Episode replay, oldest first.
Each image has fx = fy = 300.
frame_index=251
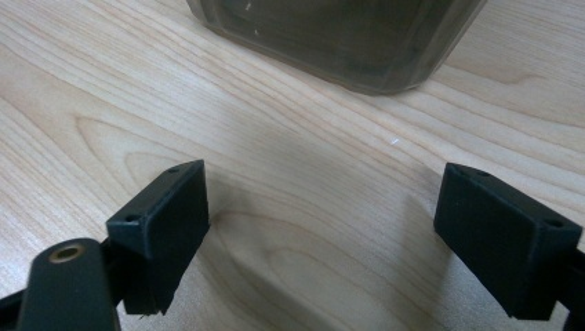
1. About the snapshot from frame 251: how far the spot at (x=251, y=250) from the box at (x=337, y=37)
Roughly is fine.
0.08 m
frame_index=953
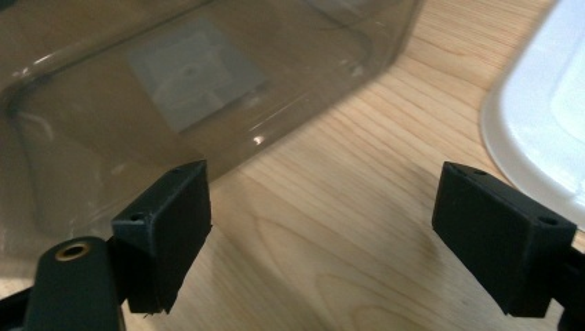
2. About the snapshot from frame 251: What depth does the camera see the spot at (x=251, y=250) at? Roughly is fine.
0.10 m
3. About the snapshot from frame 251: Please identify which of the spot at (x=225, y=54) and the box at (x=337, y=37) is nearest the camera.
the box at (x=337, y=37)
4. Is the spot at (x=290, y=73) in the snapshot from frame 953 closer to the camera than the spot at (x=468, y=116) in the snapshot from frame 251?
no
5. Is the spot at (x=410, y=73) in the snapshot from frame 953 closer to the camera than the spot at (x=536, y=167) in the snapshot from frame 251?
no
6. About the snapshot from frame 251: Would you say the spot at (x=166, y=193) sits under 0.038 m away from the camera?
no
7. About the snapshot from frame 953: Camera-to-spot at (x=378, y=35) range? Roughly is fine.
0.16 m
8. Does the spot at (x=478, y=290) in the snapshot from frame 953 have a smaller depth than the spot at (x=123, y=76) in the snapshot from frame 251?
yes
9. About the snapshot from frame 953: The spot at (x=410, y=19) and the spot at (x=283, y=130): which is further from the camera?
the spot at (x=410, y=19)
